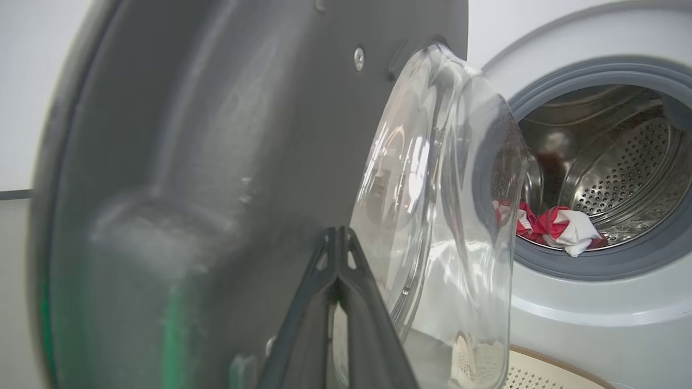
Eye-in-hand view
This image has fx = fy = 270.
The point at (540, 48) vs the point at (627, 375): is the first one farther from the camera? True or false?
false

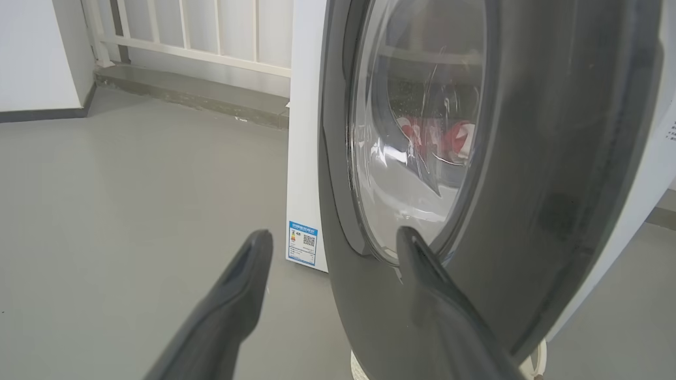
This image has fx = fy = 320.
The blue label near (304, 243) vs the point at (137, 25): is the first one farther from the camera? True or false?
false

